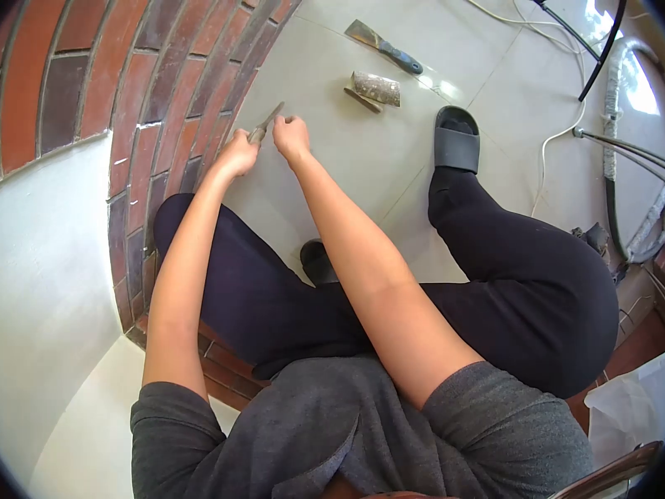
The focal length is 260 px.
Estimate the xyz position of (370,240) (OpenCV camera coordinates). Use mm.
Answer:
(48, -12, 327)

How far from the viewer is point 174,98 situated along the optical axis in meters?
0.323

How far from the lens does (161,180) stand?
17.44 inches

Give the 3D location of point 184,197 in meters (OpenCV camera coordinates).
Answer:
(-0.301, -0.104, 0.451)

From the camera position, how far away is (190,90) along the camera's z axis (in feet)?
1.141

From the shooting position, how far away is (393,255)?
0.314 m

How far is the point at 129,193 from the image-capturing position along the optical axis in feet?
1.165

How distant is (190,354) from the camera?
0.946ft

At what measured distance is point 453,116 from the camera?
0.469 meters

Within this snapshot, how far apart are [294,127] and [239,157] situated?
4.82 inches

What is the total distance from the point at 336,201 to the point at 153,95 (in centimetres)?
33.8

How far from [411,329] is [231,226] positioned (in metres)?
0.356

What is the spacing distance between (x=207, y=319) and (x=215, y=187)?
23.8 centimetres

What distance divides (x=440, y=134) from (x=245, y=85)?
47.7cm

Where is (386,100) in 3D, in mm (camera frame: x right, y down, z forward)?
(121, -327, 488)

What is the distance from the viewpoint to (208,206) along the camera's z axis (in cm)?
34.8

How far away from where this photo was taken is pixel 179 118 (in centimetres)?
37.5
